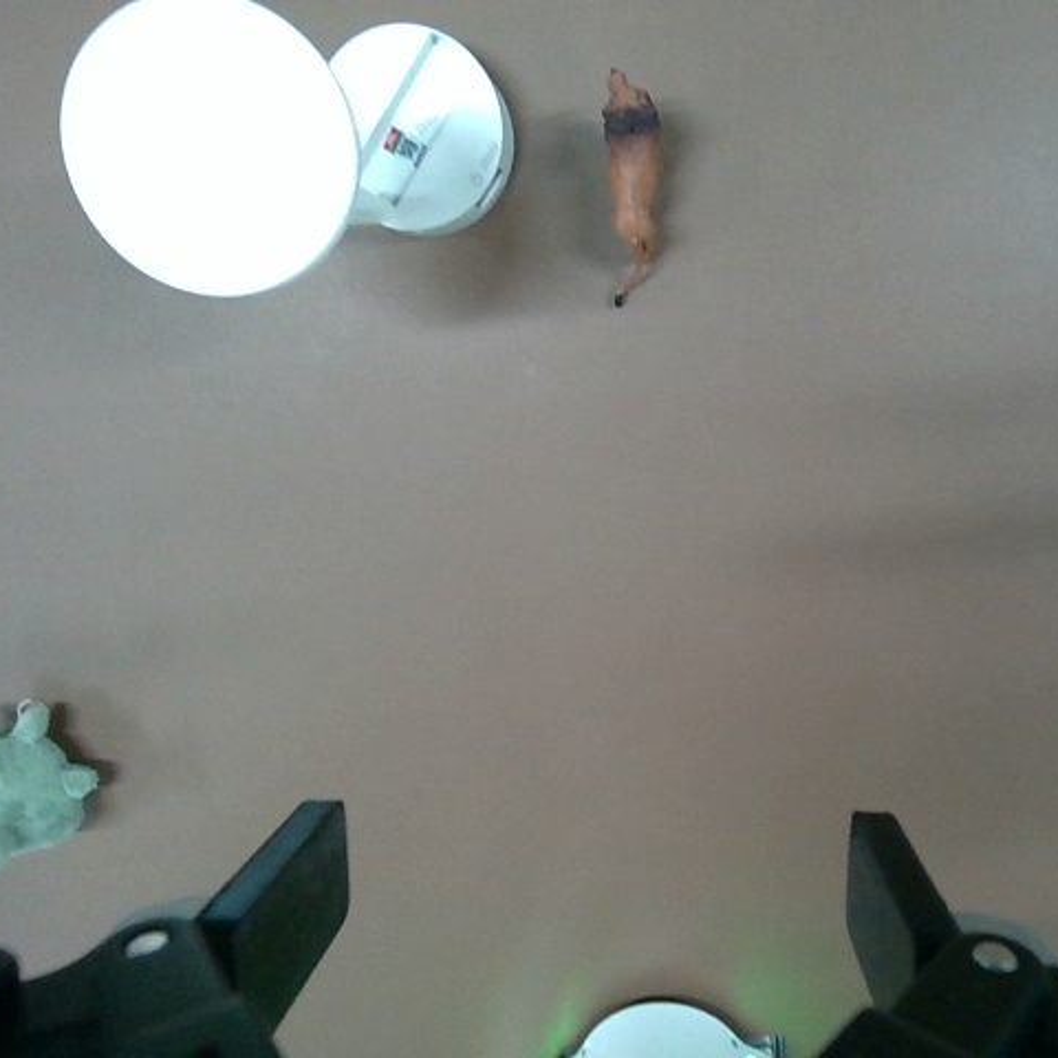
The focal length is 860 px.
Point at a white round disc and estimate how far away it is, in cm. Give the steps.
Position in the image: (208, 131)
Edge pixels: (62, 147), (355, 147)
Apparent size = 355 - 62 = 293 px
True size ≈ 11.1 cm
Depth = focal length × true size / apparent size = 860 × 11.1 / 293 = 32.6 cm
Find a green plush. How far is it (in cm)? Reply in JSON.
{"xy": [16, 794], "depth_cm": 62.6}
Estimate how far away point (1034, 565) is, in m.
0.61
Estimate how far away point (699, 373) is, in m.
0.58
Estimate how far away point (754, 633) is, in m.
0.63
